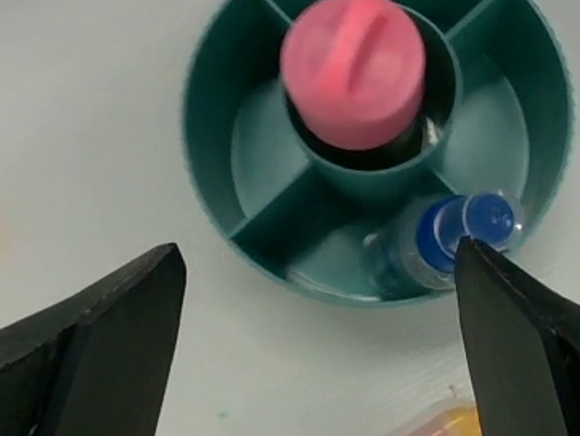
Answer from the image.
[INFO] camera depth of the pink cap at (354, 60): 17.7 cm.
[INFO] width (the pink cap at (354, 60)): 4.1 cm.
